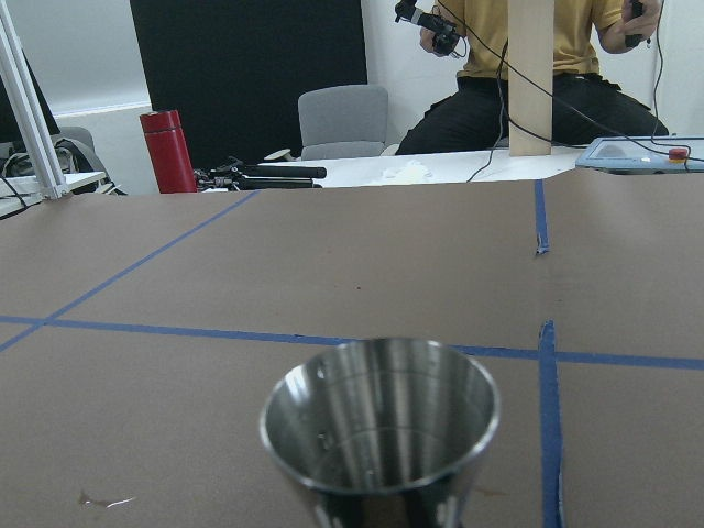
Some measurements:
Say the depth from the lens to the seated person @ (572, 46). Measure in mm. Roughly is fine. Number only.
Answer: 1487
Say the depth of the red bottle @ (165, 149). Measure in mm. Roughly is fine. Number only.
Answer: 866
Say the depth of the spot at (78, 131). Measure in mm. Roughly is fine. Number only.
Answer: 2181
